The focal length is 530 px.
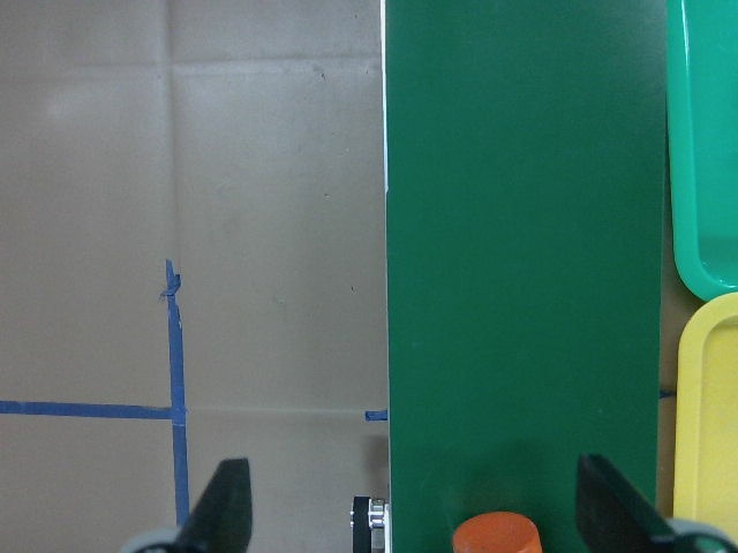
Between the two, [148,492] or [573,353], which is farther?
[148,492]

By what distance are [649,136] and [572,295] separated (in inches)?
3.66

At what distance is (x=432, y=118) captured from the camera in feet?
0.947

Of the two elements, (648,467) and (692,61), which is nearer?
(648,467)

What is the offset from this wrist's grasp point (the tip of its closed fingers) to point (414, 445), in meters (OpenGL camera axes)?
(0.011, -0.039, -0.146)

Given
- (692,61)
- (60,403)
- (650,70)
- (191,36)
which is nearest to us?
(650,70)

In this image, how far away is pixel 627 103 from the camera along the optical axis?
0.921 feet

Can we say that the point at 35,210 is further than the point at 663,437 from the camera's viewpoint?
Yes

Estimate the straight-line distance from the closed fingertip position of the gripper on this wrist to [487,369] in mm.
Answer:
149

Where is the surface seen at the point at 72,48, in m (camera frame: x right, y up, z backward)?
(-0.216, 0.160, -0.377)

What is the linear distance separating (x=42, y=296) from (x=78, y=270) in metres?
0.036

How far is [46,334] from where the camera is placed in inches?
15.64

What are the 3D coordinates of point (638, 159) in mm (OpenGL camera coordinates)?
(139, 60, -283)

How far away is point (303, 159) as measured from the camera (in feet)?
1.212

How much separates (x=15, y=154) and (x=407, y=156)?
0.298m

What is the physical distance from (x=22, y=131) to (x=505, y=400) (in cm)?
38.3

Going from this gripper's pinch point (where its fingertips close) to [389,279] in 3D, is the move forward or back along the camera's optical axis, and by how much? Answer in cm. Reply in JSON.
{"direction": "forward", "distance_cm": 13.9}

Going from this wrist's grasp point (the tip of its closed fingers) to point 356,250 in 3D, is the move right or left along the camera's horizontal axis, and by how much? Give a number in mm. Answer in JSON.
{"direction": "left", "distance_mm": 24}

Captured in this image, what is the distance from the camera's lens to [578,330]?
29.3cm

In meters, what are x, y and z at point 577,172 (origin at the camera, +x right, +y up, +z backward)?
(0.108, 0.054, -0.286)

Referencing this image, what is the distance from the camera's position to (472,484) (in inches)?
12.01

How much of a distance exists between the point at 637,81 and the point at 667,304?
0.153 metres

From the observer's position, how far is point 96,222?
387mm

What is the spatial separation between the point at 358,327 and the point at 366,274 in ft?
0.125

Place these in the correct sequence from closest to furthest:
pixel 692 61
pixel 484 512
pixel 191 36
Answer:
1. pixel 484 512
2. pixel 692 61
3. pixel 191 36

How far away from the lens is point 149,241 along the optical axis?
38.5 cm

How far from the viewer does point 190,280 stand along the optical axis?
384 mm
